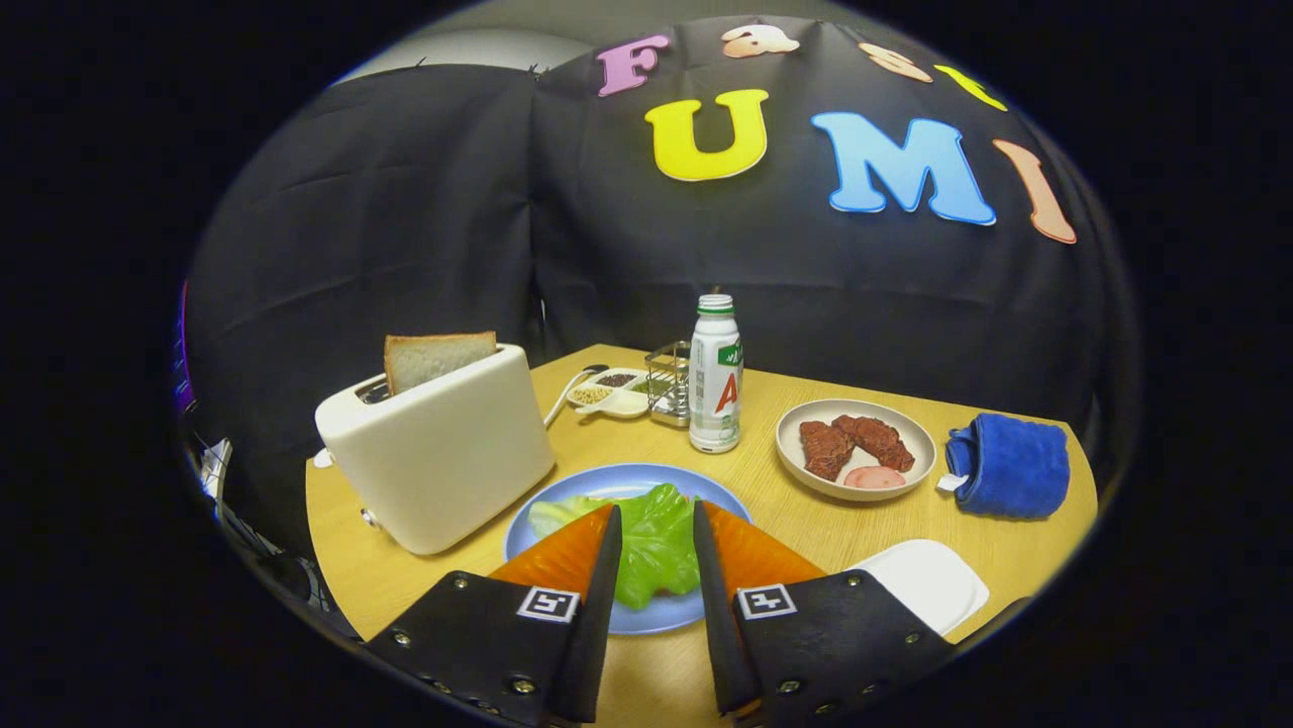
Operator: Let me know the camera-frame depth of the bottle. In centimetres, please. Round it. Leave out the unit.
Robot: 35
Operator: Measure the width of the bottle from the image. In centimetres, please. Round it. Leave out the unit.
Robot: 6
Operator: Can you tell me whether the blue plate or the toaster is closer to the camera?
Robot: toaster
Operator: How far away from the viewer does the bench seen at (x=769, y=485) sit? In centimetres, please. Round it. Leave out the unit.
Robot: 32
